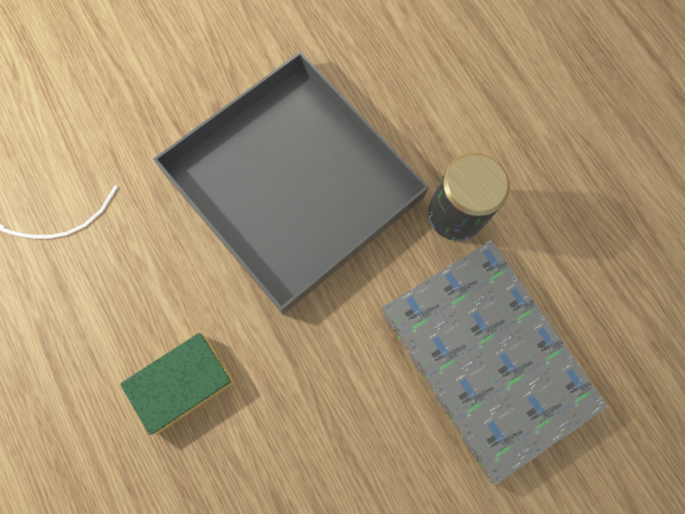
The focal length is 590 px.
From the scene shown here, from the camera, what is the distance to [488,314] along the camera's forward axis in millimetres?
699

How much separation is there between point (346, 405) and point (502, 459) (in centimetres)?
18.6

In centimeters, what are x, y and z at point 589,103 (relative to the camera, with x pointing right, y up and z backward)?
(33.7, 21.0, -80.2)

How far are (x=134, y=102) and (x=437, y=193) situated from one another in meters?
0.419

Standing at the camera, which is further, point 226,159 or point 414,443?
point 226,159

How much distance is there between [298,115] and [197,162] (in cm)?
14.6

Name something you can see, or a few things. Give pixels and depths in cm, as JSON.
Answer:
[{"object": "sponge", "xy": [177, 383], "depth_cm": 66.0}, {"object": "book", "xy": [492, 361], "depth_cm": 68.5}, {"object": "tray", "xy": [291, 180], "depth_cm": 75.7}, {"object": "can", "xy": [468, 196], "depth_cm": 64.4}]

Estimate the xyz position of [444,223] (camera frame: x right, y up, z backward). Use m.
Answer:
(0.122, 0.040, -0.702)

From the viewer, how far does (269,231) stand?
73.8 centimetres

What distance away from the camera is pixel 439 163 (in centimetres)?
77.2

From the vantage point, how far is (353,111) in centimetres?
74.8

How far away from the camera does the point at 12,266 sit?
72.0 cm

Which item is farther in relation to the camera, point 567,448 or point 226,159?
point 226,159

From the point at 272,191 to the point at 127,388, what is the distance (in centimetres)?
29.1

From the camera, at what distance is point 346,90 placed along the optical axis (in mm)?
795

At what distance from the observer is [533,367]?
68.5 centimetres

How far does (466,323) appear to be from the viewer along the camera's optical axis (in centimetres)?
69.5

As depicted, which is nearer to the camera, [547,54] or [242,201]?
[242,201]
